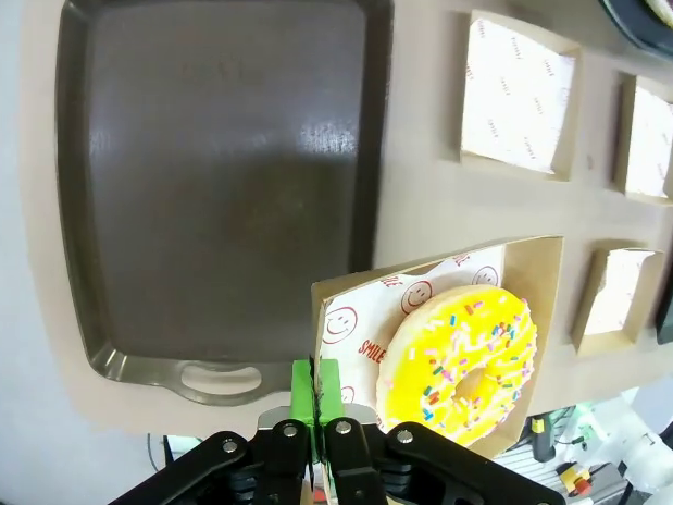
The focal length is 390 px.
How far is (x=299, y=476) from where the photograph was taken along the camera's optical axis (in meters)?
0.08

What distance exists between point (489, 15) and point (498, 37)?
0.97 inches

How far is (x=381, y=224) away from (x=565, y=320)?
11.43 inches

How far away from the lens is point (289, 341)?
0.39 meters

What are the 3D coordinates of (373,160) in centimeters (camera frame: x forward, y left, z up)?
(33.3, -3.2, 7.9)

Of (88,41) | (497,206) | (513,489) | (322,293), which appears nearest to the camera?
(513,489)

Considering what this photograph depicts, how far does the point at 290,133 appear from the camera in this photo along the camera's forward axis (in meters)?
0.33

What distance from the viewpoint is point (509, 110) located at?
0.34 metres

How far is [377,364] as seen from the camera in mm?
168

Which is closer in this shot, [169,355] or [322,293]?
[322,293]

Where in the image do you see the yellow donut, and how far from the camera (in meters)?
[461,365], 0.165 meters

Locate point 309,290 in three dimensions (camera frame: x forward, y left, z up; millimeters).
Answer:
(376, 26, -36)

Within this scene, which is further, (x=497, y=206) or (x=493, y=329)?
(x=497, y=206)

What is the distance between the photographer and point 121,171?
31.4cm

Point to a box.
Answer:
(359, 317)

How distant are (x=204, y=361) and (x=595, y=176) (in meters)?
0.48

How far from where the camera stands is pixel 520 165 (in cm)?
36.5

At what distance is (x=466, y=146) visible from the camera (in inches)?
13.87

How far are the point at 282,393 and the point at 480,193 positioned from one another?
0.977ft
